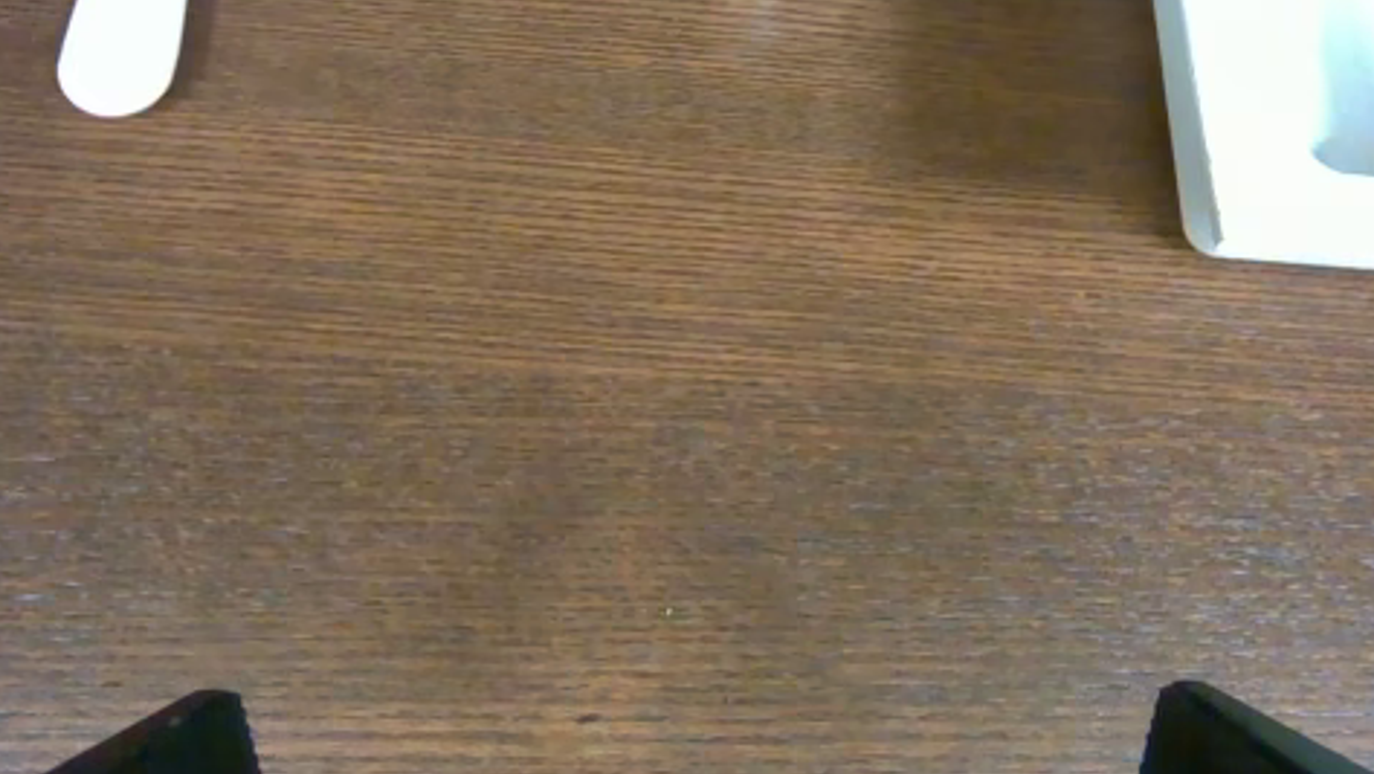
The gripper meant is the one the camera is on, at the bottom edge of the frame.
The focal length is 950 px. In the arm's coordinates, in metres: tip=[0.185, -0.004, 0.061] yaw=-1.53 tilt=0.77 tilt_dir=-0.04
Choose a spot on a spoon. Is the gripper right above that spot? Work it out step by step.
Spoon: at (120, 44)
Going straight down, the gripper lands at: (666, 726)
Error right in the picture ≈ -0.117 m
Error up in the picture ≈ 0.132 m
Picture right, in the arm's axes = (cos(yaw), sin(yaw)) = (cos(-1.53), sin(-1.53)) = (0.041, -0.999)
Picture up, in the arm's axes = (-sin(yaw), cos(yaw)) = (0.999, 0.041)
Move = error right × picture right + error up × picture up = -0.117 × (0.041, -0.999) + 0.132 × (0.999, 0.041) = (0.127, 0.122) m
Target = tip + move = (0.185, -0.004) + (0.127, 0.122) = (0.312, 0.118) m
Distance to move = √(0.127² + 0.122²) = 0.176 m
Lined up (within 0.02 m)? 0.176 ≥ 0.02, so no
